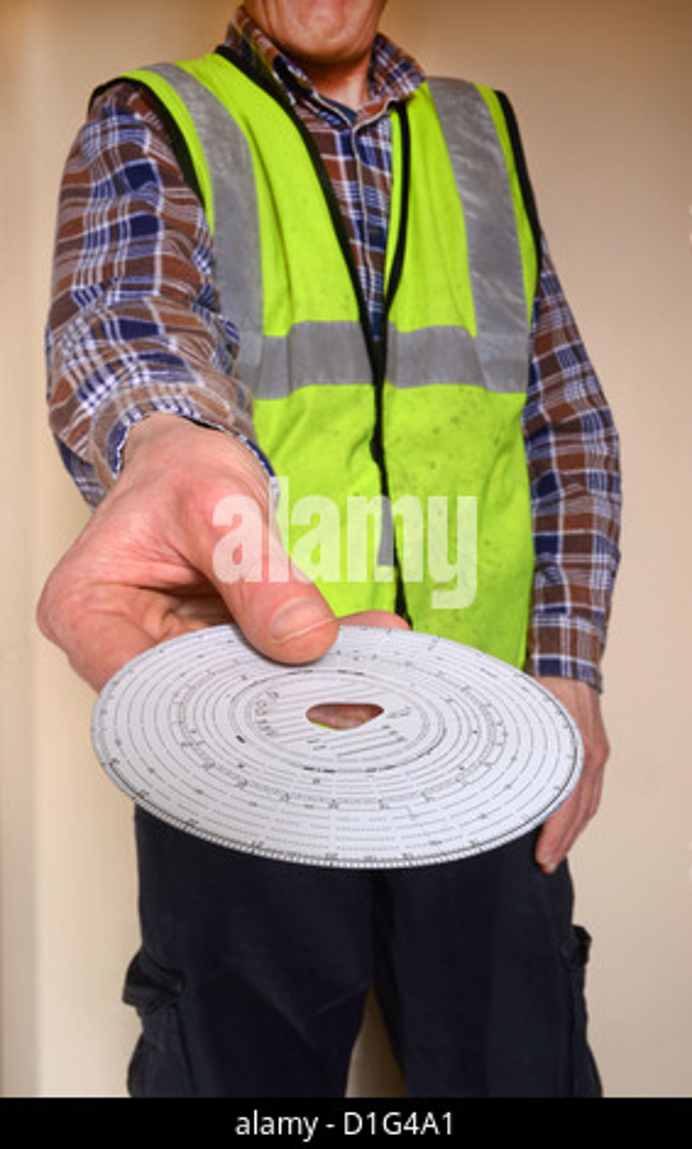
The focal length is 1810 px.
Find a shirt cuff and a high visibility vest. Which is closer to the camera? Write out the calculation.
Shirt cuff: pixel (165, 407), depth ~ 113.5 cm
High visibility vest: pixel (404, 397), depth ~ 144.0 cm
Comparison: 113.5 < 144.0
Closer to the camera: shirt cuff
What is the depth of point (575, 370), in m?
1.538
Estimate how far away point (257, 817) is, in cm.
101.2
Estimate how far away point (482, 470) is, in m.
1.459
